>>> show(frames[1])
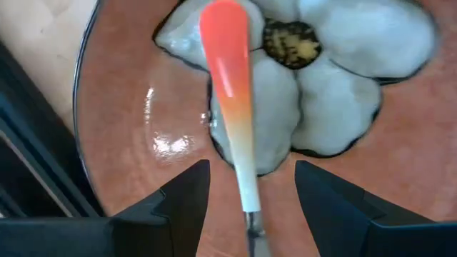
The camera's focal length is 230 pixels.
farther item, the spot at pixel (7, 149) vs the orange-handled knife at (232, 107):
the spot at pixel (7, 149)
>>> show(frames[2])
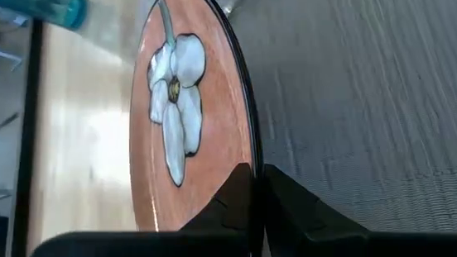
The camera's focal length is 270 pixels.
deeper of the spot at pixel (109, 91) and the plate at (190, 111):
the spot at pixel (109, 91)
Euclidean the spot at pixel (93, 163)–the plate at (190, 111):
258 millimeters
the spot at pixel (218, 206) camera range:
69 millimeters
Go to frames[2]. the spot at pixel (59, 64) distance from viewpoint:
472 millimeters
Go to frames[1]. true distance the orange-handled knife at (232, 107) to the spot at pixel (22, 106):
143 millimeters
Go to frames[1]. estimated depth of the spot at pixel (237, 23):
107 millimeters
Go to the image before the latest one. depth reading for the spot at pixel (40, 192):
170 millimeters
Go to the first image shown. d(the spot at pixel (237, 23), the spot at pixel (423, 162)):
113 millimeters
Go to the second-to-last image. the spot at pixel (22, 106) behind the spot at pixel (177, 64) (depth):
30 millimeters
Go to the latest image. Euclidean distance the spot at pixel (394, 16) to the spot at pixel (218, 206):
163 millimeters
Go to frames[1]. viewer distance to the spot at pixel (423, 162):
114 millimeters
